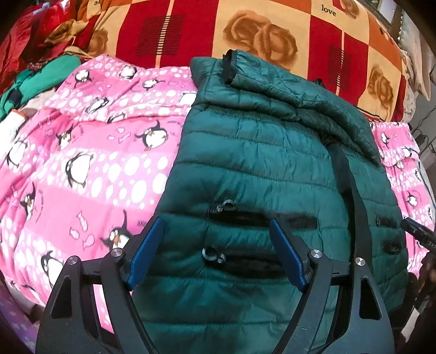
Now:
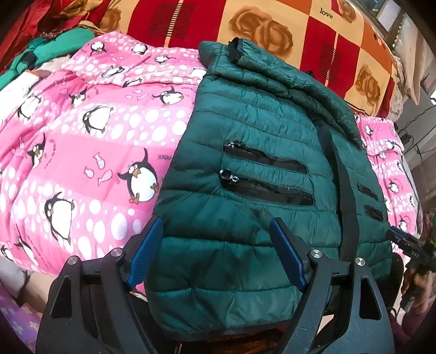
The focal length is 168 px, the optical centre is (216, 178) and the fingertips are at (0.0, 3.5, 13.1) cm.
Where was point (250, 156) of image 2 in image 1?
[243, 221]
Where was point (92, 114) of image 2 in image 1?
[73, 164]
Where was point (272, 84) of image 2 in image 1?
[276, 107]
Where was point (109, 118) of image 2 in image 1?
[89, 169]
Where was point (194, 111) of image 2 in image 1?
[176, 160]
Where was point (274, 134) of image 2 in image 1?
[278, 179]
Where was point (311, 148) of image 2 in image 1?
[324, 190]
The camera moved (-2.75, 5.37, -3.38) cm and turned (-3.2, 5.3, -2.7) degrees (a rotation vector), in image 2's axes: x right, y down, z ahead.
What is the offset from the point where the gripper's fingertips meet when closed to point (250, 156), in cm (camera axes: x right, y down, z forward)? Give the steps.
In image 1: (243, 221)
Lens distortion: small
Without the rotation = (243, 221) rotated by (3.2, -5.3, 2.7) degrees = (225, 212)
Shift in y = 212 - 156 = 56 px
Pixels from centre = 212 - 178 = 34 px
Depth = (focal length * move down - pixels from centre * move ahead) / shift = (168 * 5.37 - 34 * (-3.38)) / 56 = (902.16 - (-114.92)) / 56 = 1017.08 / 56 = 18.2 cm
Right of the camera = (x - centre x) * depth / focal length = (250 - 216) * 18.2 / 168 = 3.7 cm
Down from the camera = (y - centre y) * depth / focal length = (156 - 178) * 18.2 / 168 = -2.4 cm
From the fingertips = (right, down, depth) - fingertips = (3.7, -2.4, 18.2) - (0.0, 3.5, 13.1) = (3.7, -5.9, 5.1) cm
Would the fingertips close on that exact spot? no
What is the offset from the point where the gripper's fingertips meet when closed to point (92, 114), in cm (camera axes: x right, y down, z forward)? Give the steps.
In image 1: (73, 164)
Lens distortion: too large to triangulate
Depth by eye ~ 18.0 cm
Right of the camera ~ -17.7 cm
Down from the camera ~ -9.2 cm
From the fingertips = (right, down, depth) - fingertips = (-17.7, -9.2, 18.0) - (0.0, 3.5, 13.1) = (-17.7, -12.7, 4.9) cm
Would the fingertips close on that exact spot? no
